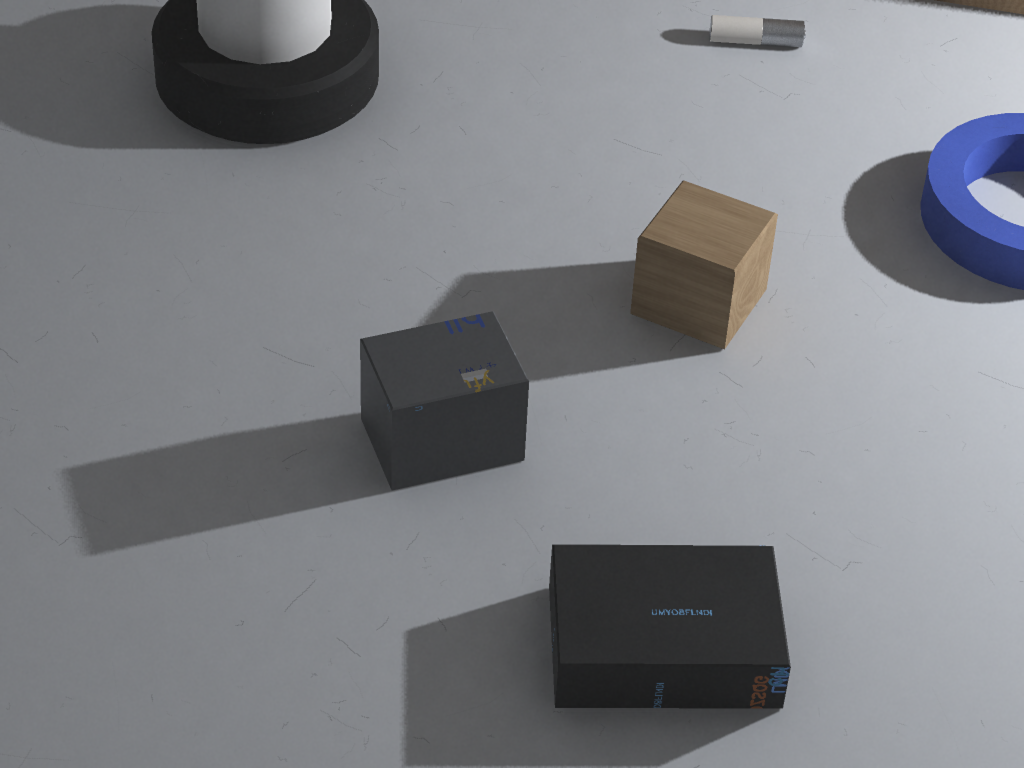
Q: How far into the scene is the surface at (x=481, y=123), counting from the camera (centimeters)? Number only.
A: 119
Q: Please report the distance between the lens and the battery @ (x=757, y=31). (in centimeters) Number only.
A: 124
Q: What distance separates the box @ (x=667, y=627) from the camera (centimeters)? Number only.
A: 91
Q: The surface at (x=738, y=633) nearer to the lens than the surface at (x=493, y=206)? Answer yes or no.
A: yes
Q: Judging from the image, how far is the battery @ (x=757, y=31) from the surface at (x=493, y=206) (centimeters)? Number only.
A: 20
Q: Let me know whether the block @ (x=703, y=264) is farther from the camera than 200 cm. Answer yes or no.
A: no
